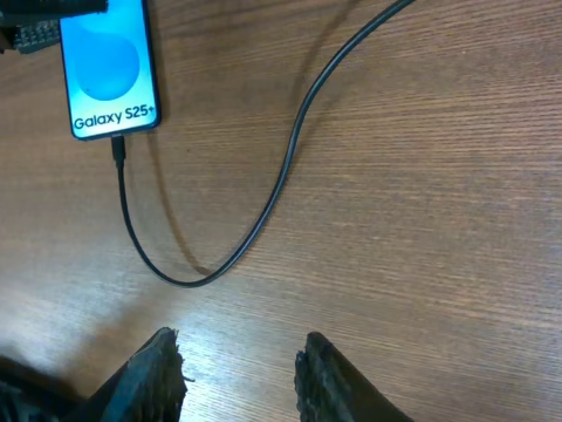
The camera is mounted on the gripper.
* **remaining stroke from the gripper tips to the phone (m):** 0.26
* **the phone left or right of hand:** left
